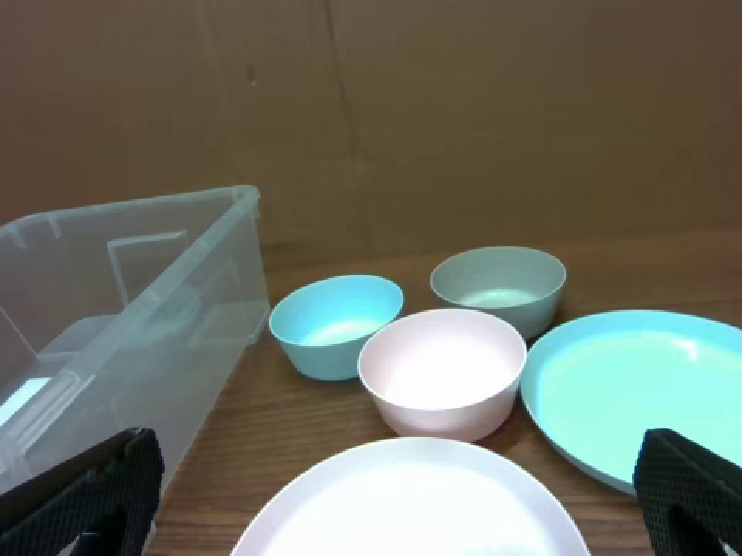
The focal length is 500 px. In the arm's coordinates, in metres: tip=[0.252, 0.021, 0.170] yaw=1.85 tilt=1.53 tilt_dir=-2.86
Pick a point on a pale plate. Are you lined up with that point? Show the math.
Pale plate: pixel (631, 371)
Spot straight below the gripper: below the picture
Offset right in the picture: about 0.154 m
Offset up in the picture: about 0.236 m
Picture right, in the arm's axes = (cos(yaw), sin(yaw)) = (cos(1.85), sin(1.85)) = (-0.276, 0.961)
Picture up, in the arm's axes = (-sin(yaw), cos(yaw)) = (-0.961, -0.276)
Move = offset right * picture right + offset up * picture up = 0.154 * (-0.276, 0.961) + 0.236 * (-0.961, -0.276) = (-0.269, 0.083) m
Goal = tip + move = (0.252, 0.021) + (-0.269, 0.083) = (-0.017, 0.104) m
Distance to move = sqrt((-0.269)^2 + 0.083^2) = 0.282 m
Lined up (within 0.02 m)? 0.282 >= 0.02, so no
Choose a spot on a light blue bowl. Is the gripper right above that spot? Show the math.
Light blue bowl: pixel (336, 311)
Spot straight below the gripper: below the picture
Offset right in the picture: about -0.083 m
Offset up in the picture: about 0.362 m
Picture right, in the arm's axes = (cos(yaw), sin(yaw)) = (cos(1.85), sin(1.85)) = (-0.276, 0.961)
Picture up, in the arm's axes = (-sin(yaw), cos(yaw)) = (-0.961, -0.276)
Move = offset right * picture right + offset up * picture up = -0.083 * (-0.276, 0.961) + 0.362 * (-0.961, -0.276) = (-0.325, -0.180) m
Goal = tip + move = (0.252, 0.021) + (-0.325, -0.180) = (-0.073, -0.159) m
Distance to move = sqrt((-0.325)^2 + (-0.180)^2) = 0.372 m
Lined up (within 0.02 m)? 0.372 >= 0.02, so no
